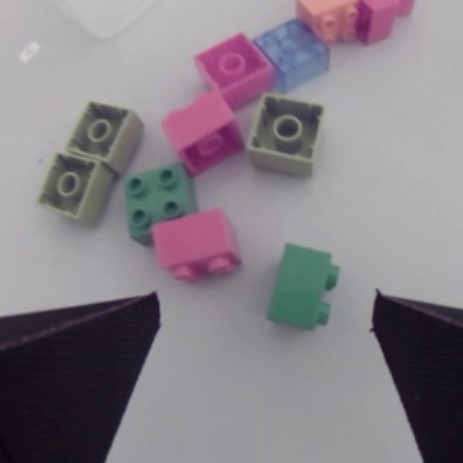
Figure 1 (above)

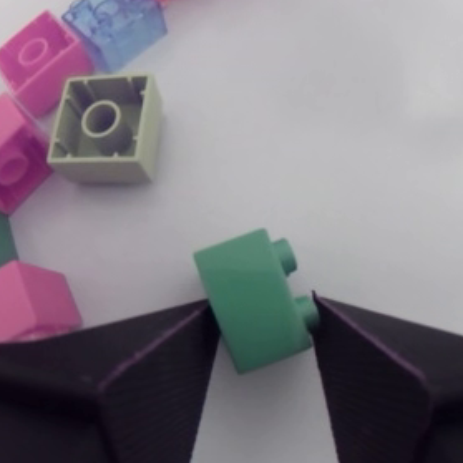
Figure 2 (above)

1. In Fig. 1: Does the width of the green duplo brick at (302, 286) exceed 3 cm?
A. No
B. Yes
A.
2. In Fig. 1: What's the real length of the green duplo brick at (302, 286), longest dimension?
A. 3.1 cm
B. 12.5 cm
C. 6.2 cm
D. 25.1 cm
A.
